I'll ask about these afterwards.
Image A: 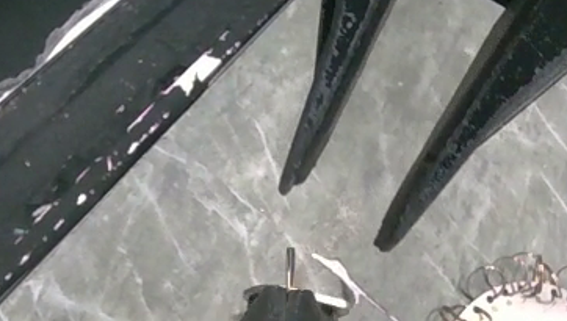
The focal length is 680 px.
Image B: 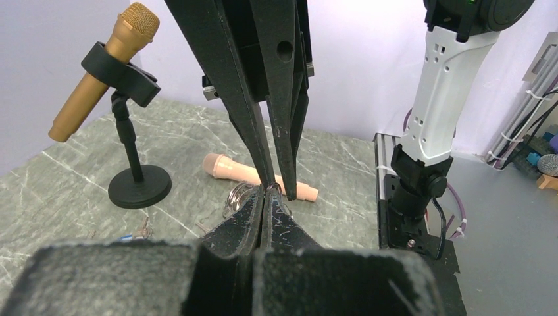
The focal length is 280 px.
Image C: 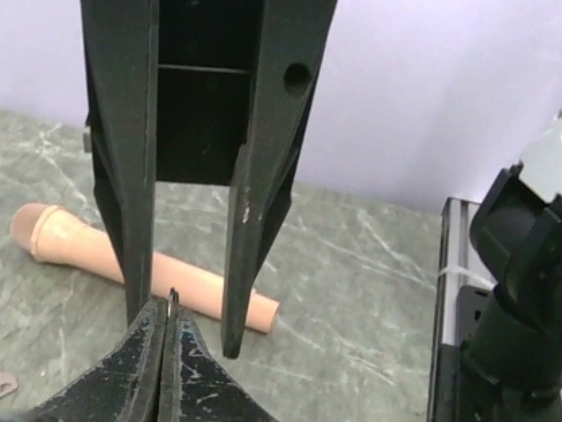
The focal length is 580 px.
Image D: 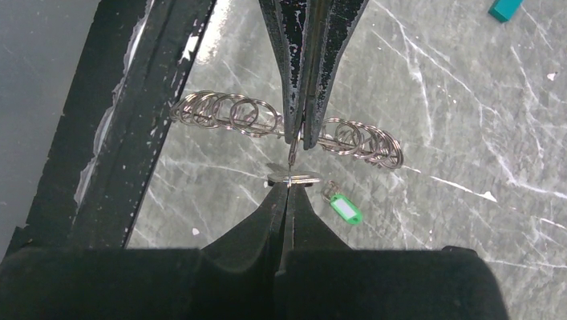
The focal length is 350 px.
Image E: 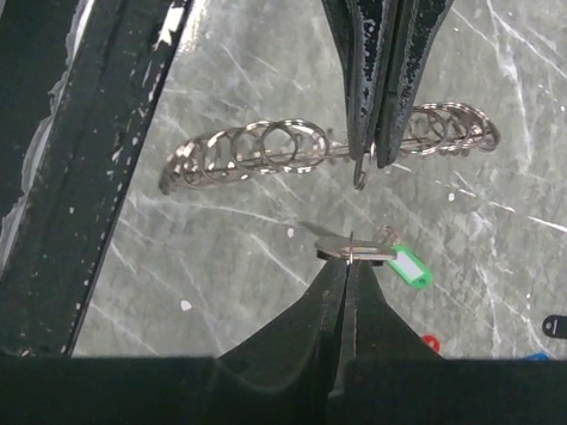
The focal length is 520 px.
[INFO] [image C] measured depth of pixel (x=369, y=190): 28.7 inches
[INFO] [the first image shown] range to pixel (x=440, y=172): 5.7 inches
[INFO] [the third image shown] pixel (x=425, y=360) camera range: 18.0 inches
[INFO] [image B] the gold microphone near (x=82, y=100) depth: 15.7 inches
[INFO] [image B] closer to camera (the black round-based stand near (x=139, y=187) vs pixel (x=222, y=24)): Pixel (x=222, y=24)
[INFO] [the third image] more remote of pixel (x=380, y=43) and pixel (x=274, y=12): Pixel (x=380, y=43)
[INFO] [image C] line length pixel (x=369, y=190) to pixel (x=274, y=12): 22.7 inches
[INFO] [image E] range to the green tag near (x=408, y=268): 17.4 inches
